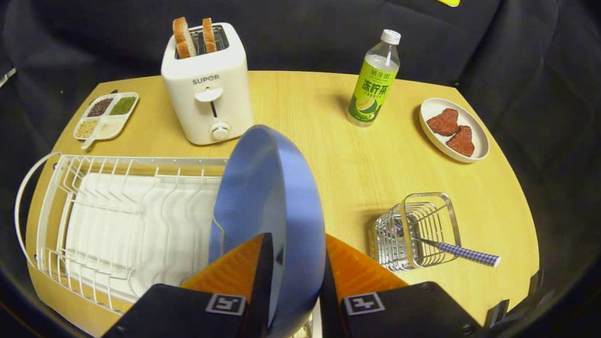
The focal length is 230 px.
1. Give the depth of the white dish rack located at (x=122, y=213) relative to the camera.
Approximately 26.1 cm.
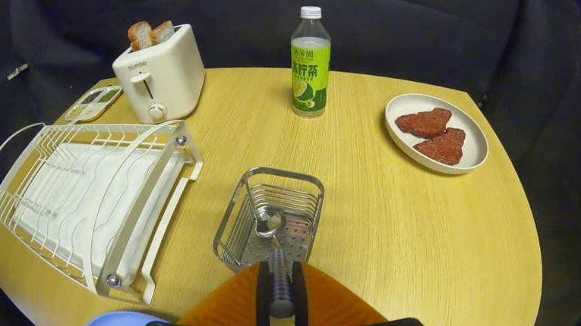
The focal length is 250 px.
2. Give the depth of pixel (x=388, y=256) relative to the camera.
Approximately 24.3 cm.
